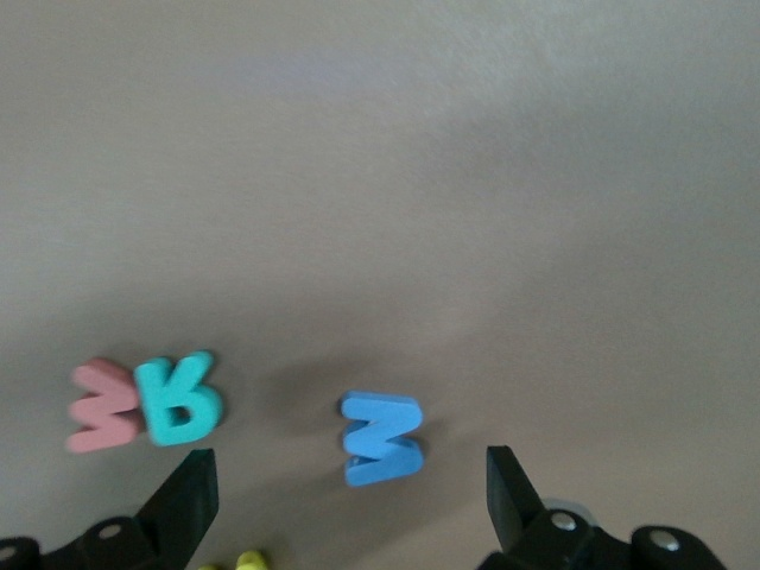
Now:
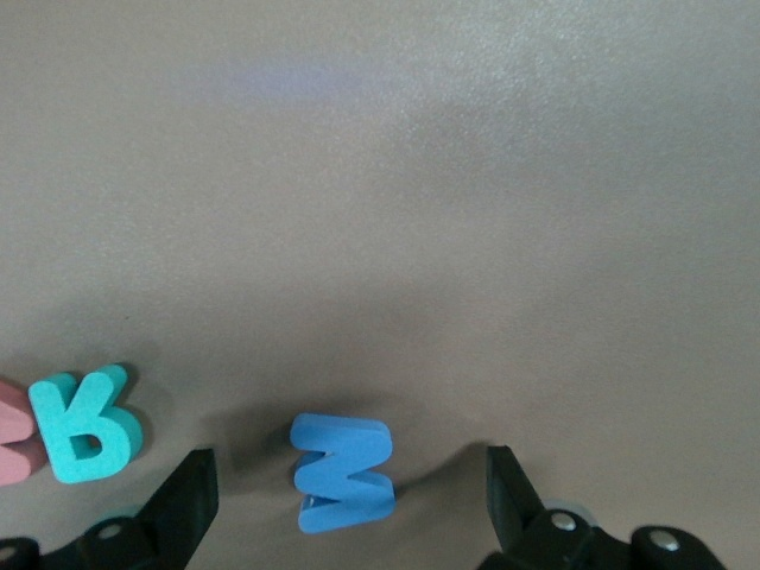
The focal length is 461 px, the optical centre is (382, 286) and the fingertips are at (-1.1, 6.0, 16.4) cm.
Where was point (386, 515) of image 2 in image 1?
[417, 471]
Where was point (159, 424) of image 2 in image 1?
[236, 399]
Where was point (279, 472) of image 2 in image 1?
[332, 436]
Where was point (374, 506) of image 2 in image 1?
[407, 464]
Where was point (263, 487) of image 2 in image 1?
[318, 449]
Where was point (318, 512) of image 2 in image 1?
[362, 469]
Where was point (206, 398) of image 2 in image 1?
[271, 378]
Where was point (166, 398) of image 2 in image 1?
[241, 378]
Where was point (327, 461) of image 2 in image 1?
[369, 428]
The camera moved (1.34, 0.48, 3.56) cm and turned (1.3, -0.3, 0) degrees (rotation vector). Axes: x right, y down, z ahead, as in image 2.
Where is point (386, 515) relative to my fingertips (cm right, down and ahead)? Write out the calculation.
In image 1: (417, 471)
Lens distortion: small
Without the rotation = (417, 471) rotated by (-1.3, 0.3, 0) degrees = (420, 483)
Shift in x = 420 - 386 = 34 px
Pixels from centre = 420 - 382 = 38 px
Depth = (focal length * move right - pixels from centre * move ahead) / shift = (461 * 1.34 - 38 * 3.56) / 34 = (617.74 - 135.28) / 34 = 482.46 / 34 = 14.2 cm
Right of the camera = (x - centre x) * depth / focal length = (386 - 382) * 14.2 / 461 = 0.1 cm
Down from the camera = (y - centre y) * depth / focal length = (515 - 286) * 14.2 / 461 = 7.1 cm
Offset = (right, down, depth) - fingertips = (0.1, 7.1, 14.2) - (-1.1, 6.0, 16.4) = (1.2, 1.1, -2.2) cm
Between the fingers? yes
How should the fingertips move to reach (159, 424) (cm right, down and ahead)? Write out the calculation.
In image 1: (236, 399)
Lens distortion: small
Without the rotation = (236, 399) rotated by (-1.3, 0.3, 0) degrees = (238, 410)
Shift in x = 238 - 159 = 79 px
Pixels from centre = 238 - 382 = -144 px
Depth = (focal length * move right - pixels from centre * move ahead) / shift = (461 * 1.34 - (-144) * 3.56) / 79 = (617.74 - (-512.64)) / 79 = 1130.38 / 79 = 14.3 cm
Right of the camera = (x - centre x) * depth / focal length = (159 - 382) * 14.3 / 461 = -6.9 cm
Down from the camera = (y - centre y) * depth / focal length = (424 - 286) * 14.3 / 461 = 4.3 cm
Offset = (right, down, depth) - fingertips = (-6.9, 4.3, 14.3) - (-1.1, 6.0, 16.4) = (-5.8, -1.7, -2.1) cm
Between the fingers? no
